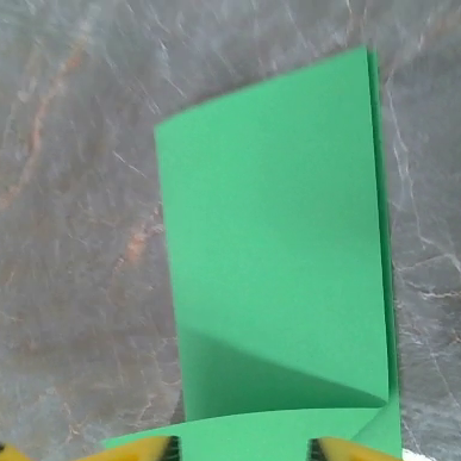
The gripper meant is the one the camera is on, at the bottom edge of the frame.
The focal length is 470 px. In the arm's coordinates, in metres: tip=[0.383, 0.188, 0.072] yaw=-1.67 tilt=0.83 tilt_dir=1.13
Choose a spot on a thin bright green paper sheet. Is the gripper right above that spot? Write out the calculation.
Thin bright green paper sheet: at (275, 203)
Where the gripper would land: (388, 378)
Gap right in the image ≈ -0.042 m
Gap up in the image ≈ 0.048 m
Image right, in the arm's axes = (cos(yaw), sin(yaw)) = (cos(-1.67), sin(-1.67)) = (-0.099, -0.995)
Image up, in the arm's axes = (-sin(yaw), cos(yaw)) = (0.995, -0.099)
Move = gap right × image right + gap up × image up = -0.042 × (-0.099, -0.995) + 0.048 × (0.995, -0.099) = (0.052, 0.037) m
Goal = tip + move = (0.383, 0.188) + (0.052, 0.037) = (0.435, 0.225) m
Length of the move = √(0.052² + 0.037²) = 0.064 m
Lined up (within 0.02 m)? 0.064 ≥ 0.02, so no
